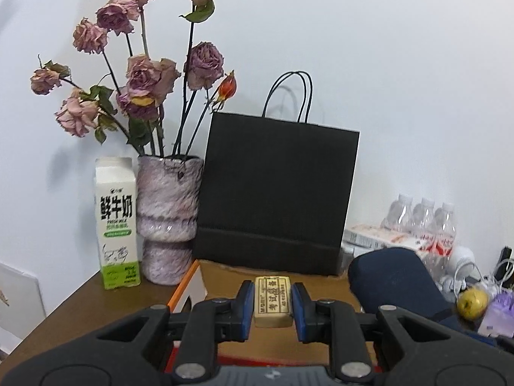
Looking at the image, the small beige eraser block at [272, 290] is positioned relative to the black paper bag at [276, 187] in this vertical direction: down.
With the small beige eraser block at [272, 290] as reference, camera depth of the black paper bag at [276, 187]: farther.
